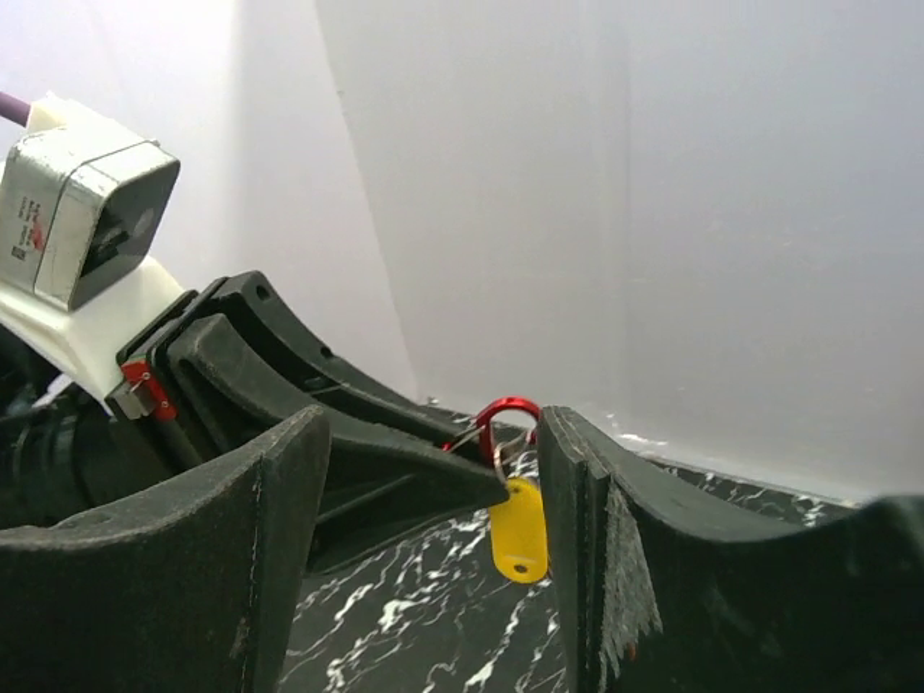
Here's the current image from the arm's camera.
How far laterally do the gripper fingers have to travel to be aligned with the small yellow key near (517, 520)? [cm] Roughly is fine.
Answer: right: 3 cm
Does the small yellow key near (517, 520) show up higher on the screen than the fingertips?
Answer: no
